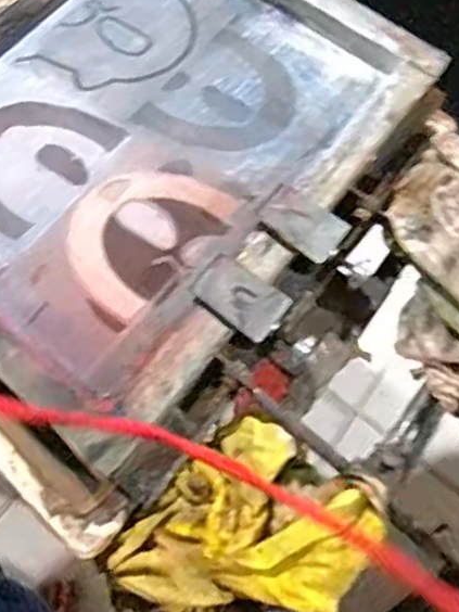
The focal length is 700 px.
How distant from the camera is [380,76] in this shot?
807 millimetres

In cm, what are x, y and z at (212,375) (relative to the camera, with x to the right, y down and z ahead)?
(-1.8, 6.0, 67.0)

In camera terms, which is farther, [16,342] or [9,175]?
[9,175]

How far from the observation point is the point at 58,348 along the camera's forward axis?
0.694m

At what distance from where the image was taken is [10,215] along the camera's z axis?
726 millimetres

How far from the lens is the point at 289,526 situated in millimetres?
613

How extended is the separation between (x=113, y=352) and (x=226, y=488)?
6.35 inches

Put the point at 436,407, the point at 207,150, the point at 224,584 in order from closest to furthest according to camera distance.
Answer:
the point at 224,584, the point at 436,407, the point at 207,150

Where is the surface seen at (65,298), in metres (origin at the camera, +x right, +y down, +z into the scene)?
(-0.165, -0.009, 0.705)

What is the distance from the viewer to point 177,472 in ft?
2.191

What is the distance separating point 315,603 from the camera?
0.603m

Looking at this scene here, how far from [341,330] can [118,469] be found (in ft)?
0.851

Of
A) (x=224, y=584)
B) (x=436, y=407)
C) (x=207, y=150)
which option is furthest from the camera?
(x=207, y=150)

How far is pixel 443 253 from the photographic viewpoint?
2.167 ft

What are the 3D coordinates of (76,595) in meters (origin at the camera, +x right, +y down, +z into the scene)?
(-0.271, 0.489, 1.319)

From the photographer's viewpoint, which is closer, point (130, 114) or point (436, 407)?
point (436, 407)

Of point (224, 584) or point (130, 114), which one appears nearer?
point (224, 584)

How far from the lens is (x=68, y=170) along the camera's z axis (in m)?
0.748

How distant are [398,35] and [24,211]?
18.60 inches

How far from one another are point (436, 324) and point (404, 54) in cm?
31.6

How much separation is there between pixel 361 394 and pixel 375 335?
0.405 ft

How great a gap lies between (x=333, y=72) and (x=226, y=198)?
0.703 feet

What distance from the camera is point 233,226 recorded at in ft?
2.428
